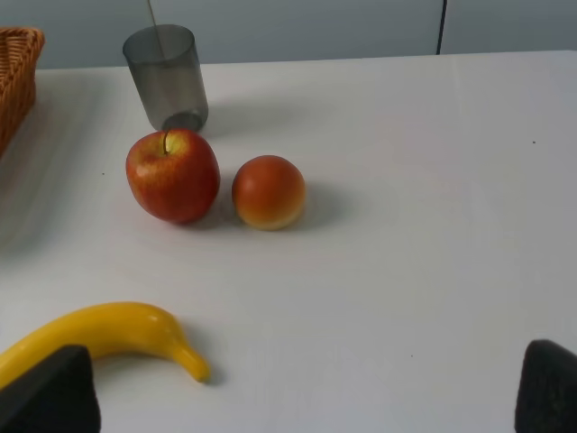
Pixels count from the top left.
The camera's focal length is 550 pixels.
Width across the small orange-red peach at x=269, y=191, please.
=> About 62 mm.
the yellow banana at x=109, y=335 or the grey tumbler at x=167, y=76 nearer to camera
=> The yellow banana is nearer.
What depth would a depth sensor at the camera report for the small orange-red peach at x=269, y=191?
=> About 455 mm.
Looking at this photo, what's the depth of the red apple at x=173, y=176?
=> Around 452 mm.
